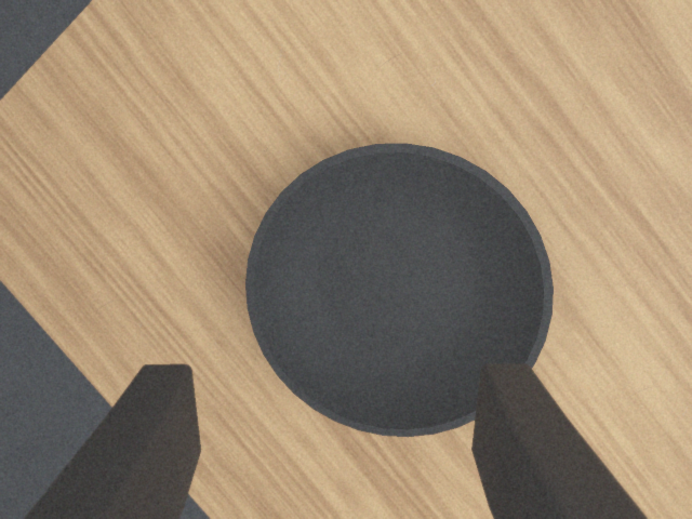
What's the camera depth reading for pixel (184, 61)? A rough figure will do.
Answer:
22 centimeters
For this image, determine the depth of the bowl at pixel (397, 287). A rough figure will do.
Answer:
22 centimeters
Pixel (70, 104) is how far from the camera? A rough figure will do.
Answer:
23 centimeters
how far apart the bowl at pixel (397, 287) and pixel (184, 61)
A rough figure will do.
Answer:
11 centimeters
